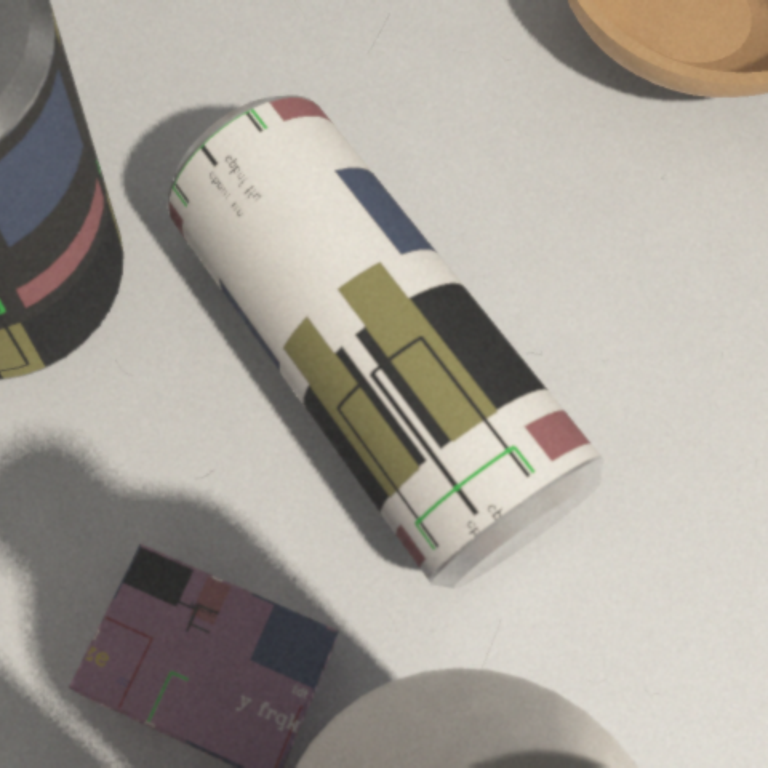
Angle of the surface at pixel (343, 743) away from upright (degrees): 26°
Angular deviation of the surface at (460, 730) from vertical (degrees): 26°
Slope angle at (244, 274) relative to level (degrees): 60°
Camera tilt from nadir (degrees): 22°
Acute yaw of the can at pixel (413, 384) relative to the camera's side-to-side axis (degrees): 55°
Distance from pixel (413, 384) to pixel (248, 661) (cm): 7.9 centimeters
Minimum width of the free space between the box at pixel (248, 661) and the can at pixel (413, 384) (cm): 2.6 centimeters
